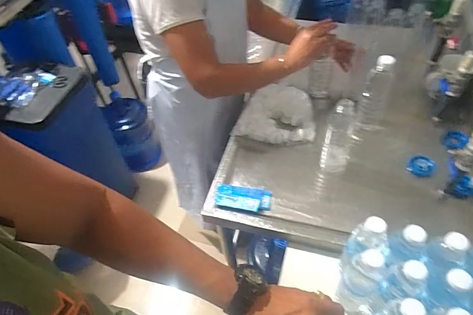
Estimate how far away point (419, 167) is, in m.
0.82
